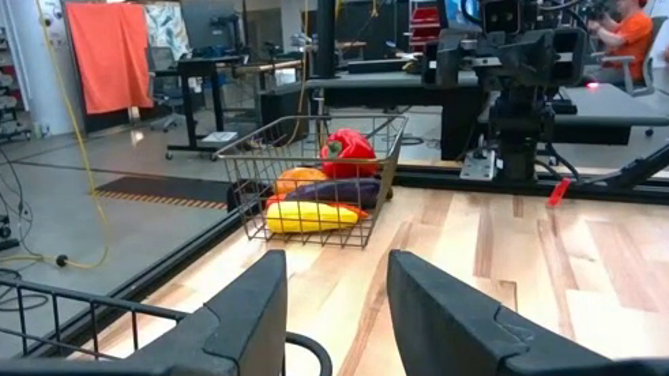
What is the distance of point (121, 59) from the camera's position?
5.350 metres

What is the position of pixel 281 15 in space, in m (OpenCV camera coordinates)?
(-0.663, -2.118, 5.387)

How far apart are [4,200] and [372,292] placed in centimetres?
370.9

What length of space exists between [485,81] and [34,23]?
5960 mm

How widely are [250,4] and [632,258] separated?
18.044ft

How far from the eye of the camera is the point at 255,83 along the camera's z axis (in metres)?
5.064

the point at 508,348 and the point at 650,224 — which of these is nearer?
the point at 508,348

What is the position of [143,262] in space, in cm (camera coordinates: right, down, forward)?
(-105.3, 40.9, 234.4)

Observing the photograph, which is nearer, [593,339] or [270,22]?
[593,339]

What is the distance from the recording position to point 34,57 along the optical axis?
4945 millimetres

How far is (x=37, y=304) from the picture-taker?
5.905 ft

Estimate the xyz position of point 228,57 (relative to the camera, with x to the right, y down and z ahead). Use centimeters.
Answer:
(-100.7, -122.5, 408.9)

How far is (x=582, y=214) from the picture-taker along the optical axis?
631 mm

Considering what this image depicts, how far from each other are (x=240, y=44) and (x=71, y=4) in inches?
92.90

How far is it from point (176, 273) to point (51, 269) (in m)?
2.304

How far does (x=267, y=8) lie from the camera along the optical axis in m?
5.348

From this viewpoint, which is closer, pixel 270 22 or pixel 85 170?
pixel 85 170

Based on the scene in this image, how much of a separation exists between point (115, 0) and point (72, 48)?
808 millimetres

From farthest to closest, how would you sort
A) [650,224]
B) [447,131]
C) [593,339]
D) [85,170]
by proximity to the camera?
[85,170], [447,131], [650,224], [593,339]

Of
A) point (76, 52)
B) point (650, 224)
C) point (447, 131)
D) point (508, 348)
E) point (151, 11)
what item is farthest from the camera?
point (151, 11)

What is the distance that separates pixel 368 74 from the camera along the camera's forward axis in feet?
4.008

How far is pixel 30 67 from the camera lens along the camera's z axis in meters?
4.934

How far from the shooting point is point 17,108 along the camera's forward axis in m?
5.028
